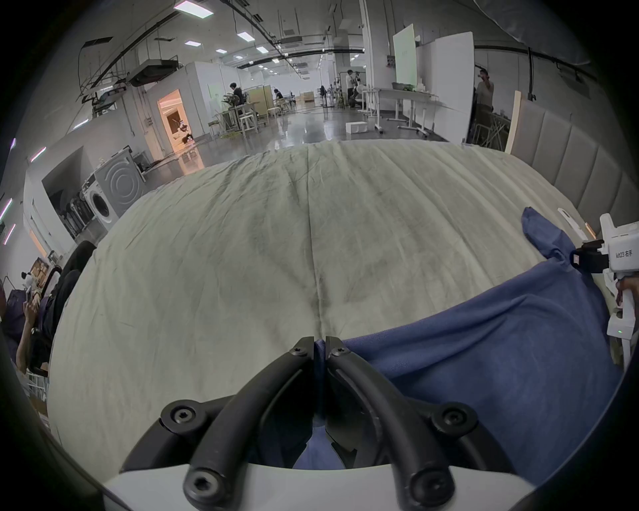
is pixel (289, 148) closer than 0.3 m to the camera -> no
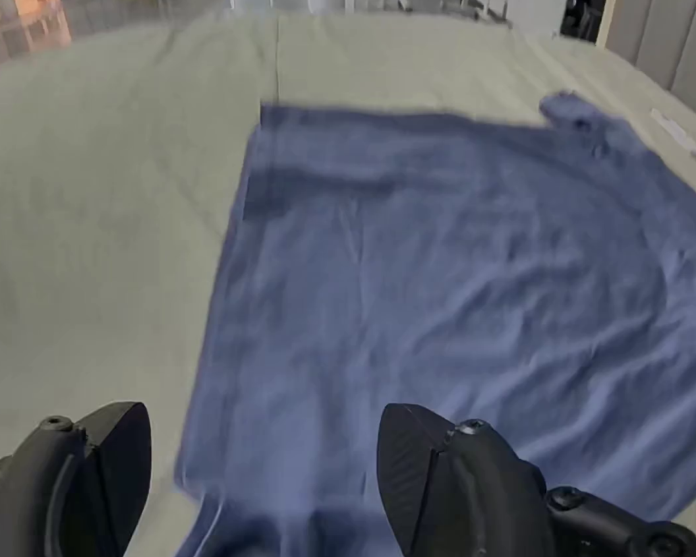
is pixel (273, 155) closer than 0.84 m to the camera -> yes
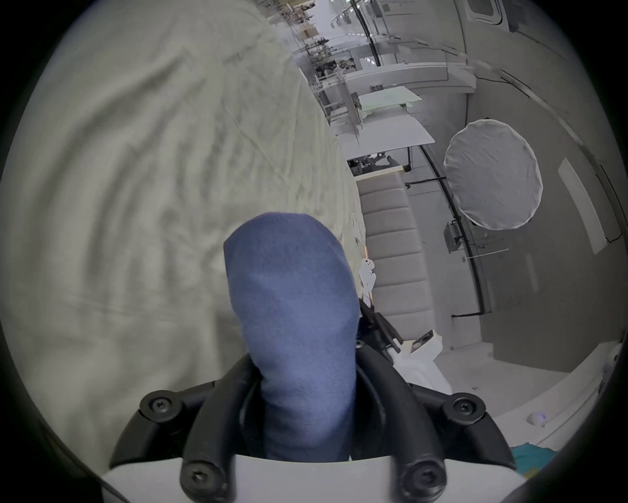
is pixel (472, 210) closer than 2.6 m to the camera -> yes
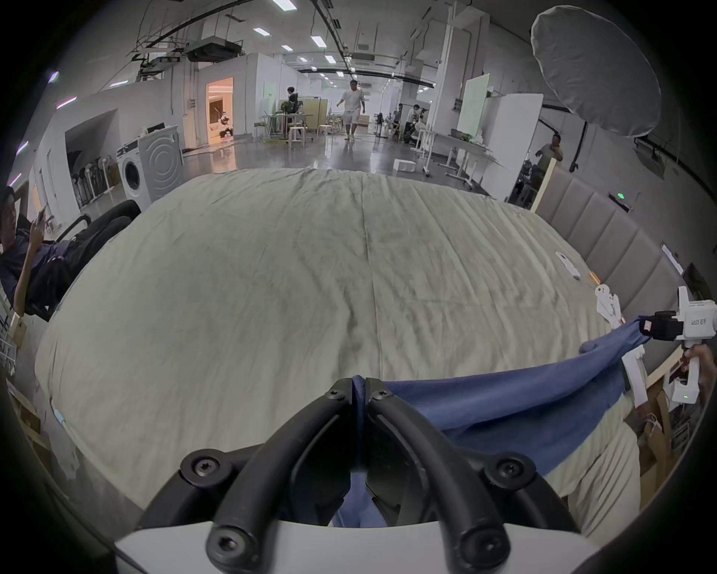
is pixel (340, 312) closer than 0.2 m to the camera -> no
